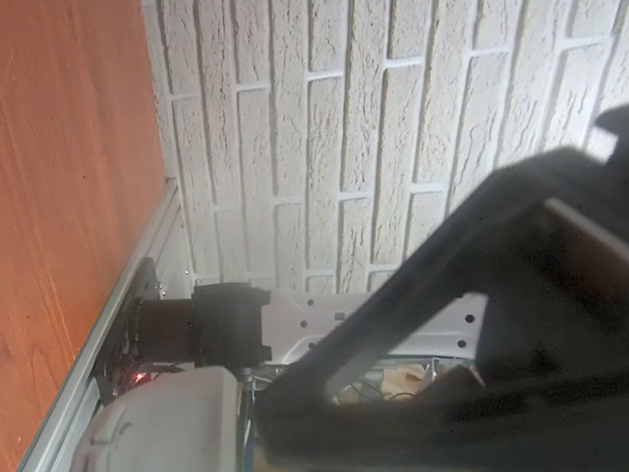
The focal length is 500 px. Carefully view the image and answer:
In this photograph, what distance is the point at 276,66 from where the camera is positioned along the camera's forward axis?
0.69m

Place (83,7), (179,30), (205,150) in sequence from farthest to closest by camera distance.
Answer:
(205,150), (179,30), (83,7)

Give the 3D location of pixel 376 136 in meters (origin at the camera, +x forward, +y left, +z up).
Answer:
(0.735, -0.069, 0.118)

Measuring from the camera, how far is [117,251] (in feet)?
1.52

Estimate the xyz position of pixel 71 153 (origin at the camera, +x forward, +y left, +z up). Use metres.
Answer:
(0.368, 0.189, 0.064)

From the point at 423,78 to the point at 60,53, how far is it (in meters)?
0.47

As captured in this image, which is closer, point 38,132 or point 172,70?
point 38,132

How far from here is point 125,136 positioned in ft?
1.65

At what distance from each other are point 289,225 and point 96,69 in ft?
1.33

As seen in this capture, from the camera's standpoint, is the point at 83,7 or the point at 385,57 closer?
the point at 83,7

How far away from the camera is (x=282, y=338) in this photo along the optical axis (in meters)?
0.46

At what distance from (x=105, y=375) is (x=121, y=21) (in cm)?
34.0

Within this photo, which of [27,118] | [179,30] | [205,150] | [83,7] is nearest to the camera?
[27,118]

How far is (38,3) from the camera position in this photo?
32.8 centimetres

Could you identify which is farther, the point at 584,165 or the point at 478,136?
the point at 478,136

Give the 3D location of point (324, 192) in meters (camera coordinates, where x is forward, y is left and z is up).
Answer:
(0.764, -0.005, 0.056)

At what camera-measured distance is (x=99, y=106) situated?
435 mm

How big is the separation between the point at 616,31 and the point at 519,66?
0.09 meters

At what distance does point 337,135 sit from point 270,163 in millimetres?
93

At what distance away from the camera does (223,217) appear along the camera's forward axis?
770 mm

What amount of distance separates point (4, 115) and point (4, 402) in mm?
165

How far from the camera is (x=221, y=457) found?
0.07 metres

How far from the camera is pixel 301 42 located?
676mm
